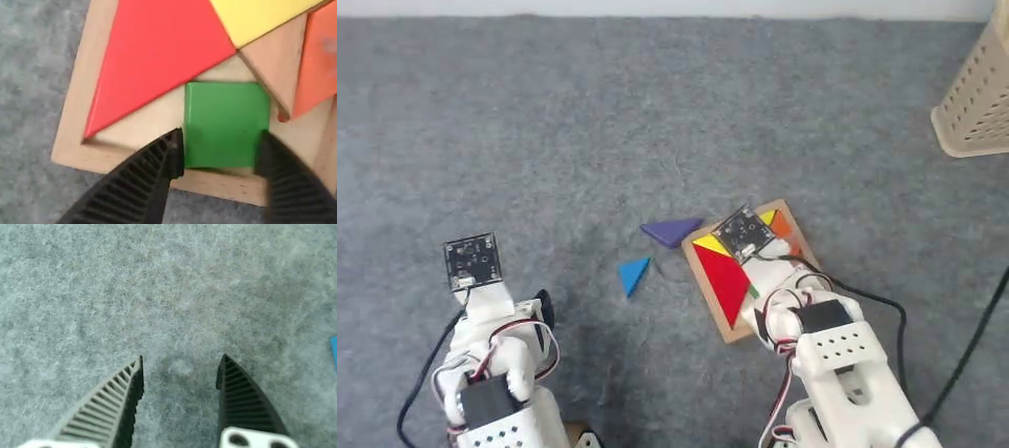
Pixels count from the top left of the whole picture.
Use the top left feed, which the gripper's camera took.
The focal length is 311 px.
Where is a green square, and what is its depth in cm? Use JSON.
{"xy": [226, 124], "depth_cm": 13.3}
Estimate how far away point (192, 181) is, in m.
0.136
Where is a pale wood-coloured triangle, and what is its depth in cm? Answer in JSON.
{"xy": [274, 66], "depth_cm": 13.1}
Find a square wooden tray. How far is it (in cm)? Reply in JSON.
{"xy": [88, 62], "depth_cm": 12.5}
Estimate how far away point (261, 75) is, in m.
0.130
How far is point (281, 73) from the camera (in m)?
0.131
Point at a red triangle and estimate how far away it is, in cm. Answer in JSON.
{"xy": [154, 42], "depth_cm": 12.6}
